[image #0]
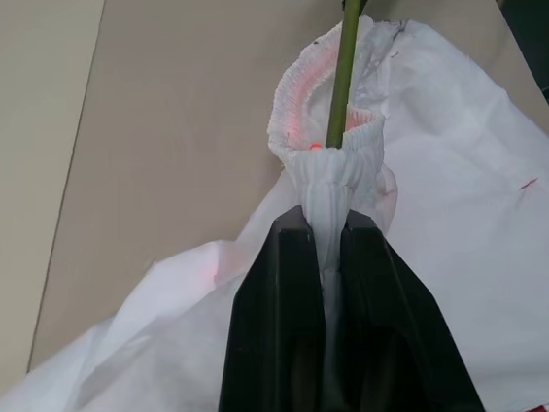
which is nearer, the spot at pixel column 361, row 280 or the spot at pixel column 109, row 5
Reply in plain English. Between the spot at pixel column 361, row 280 and the spot at pixel column 109, row 5, the lens is nearest to the spot at pixel column 361, row 280.
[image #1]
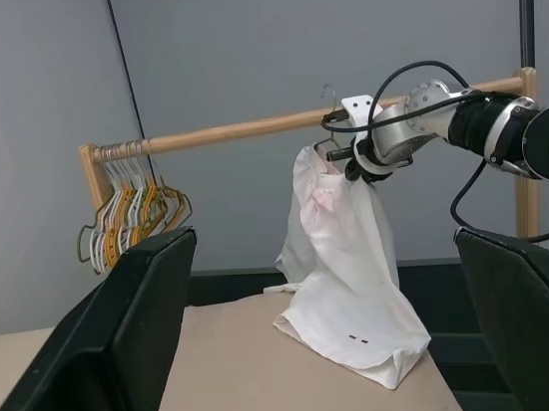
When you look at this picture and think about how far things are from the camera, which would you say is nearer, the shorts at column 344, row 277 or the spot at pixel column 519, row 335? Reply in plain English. Comparing the shorts at column 344, row 277 with the spot at pixel column 519, row 335, the nearer to the camera is the spot at pixel column 519, row 335.
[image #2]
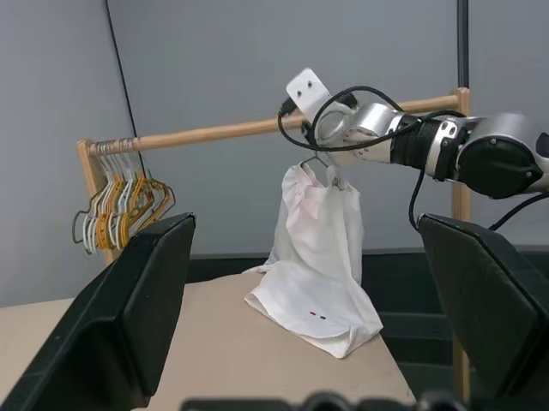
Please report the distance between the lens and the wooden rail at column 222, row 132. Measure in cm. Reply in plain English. From the look of it, the wooden rail at column 222, row 132 is 67.6 cm from the camera.
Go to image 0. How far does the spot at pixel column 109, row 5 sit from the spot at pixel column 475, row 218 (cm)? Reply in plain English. The distance of the spot at pixel column 475, row 218 from the spot at pixel column 109, row 5 is about 40.9 cm.
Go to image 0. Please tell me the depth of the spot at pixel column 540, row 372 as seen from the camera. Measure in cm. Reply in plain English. From the lens, the spot at pixel column 540, row 372 is about 19.4 cm away.
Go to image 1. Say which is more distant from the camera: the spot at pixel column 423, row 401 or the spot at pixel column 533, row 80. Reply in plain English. Seen from the camera, of the spot at pixel column 423, row 401 and the spot at pixel column 533, row 80 the further one is the spot at pixel column 533, row 80.
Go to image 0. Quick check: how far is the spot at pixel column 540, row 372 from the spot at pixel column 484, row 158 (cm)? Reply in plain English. A string stretched from the spot at pixel column 540, row 372 to the spot at pixel column 484, row 158 would measure 12.8 cm.
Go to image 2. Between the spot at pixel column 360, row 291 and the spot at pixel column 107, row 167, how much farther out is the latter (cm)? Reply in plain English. Subtracting the depth of the spot at pixel column 360, row 291 from that of the spot at pixel column 107, row 167 gives 15.3 cm.
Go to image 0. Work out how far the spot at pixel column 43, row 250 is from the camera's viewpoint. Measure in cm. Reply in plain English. The spot at pixel column 43, row 250 appears at a camera distance of 28.0 cm.
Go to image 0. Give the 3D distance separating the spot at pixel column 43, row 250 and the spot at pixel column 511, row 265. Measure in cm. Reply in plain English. Going straight from the spot at pixel column 43, row 250 to the spot at pixel column 511, row 265 covers 31.2 cm.
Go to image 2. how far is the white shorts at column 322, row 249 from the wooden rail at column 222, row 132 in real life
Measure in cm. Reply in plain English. distance from the wooden rail at column 222, row 132 to the white shorts at column 322, row 249 is roughly 30.2 cm
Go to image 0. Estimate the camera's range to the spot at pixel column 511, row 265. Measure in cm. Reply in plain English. The camera's distance to the spot at pixel column 511, row 265 comes out to 21.7 cm.
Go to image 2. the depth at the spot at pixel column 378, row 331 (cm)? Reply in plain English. The distance between the lens and the spot at pixel column 378, row 331 is 47.1 cm.
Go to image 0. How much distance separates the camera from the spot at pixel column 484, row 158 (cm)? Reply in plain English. The estimated depth of the spot at pixel column 484, row 158 from the camera is 24.6 cm.
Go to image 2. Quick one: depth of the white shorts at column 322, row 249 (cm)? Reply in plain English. Looking through the camera, the white shorts at column 322, row 249 are about 61.6 cm away.
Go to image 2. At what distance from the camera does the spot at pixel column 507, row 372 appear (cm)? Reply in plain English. In camera coordinates, the spot at pixel column 507, row 372 has a depth of 6.6 cm.
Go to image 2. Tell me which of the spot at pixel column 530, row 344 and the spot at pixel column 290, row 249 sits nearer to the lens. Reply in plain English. Comparing how far the spot at pixel column 530, row 344 and the spot at pixel column 290, row 249 are from the camera, the nearer is the spot at pixel column 530, row 344.
